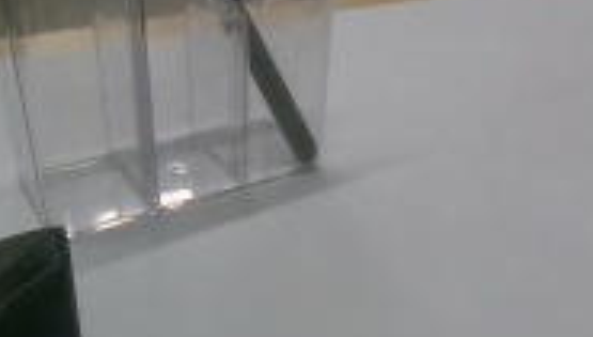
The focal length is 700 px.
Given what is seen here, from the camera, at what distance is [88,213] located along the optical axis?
277 mm

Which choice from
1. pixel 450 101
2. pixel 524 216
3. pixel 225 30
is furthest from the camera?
pixel 450 101

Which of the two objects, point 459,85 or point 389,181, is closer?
point 389,181

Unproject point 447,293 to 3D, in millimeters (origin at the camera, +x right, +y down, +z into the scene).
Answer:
(57, 47, 258)

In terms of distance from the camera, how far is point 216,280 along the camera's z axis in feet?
0.855

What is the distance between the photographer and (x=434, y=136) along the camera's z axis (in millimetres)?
366

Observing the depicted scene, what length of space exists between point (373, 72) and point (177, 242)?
20.3 centimetres

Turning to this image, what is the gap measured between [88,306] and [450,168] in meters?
0.181

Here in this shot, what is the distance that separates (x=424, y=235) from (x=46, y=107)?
15.4 cm

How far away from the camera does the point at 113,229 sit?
0.939 ft

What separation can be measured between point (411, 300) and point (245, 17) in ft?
0.408

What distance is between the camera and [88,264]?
0.266 m

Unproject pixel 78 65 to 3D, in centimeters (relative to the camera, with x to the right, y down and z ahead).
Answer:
(-7.5, -3.5, 24.9)

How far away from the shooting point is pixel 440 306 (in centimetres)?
25.1

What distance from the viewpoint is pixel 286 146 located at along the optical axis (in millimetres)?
315

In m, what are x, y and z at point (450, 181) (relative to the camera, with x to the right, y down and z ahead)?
(0.074, 0.006, 0.328)

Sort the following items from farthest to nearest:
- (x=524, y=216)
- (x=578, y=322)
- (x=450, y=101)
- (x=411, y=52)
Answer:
(x=411, y=52), (x=450, y=101), (x=524, y=216), (x=578, y=322)

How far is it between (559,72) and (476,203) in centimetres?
18.3

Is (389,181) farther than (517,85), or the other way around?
(517,85)

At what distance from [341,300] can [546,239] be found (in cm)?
9.9

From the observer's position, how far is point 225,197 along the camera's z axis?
12.17 inches

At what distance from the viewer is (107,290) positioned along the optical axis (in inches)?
10.01

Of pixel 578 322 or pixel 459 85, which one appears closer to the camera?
pixel 578 322
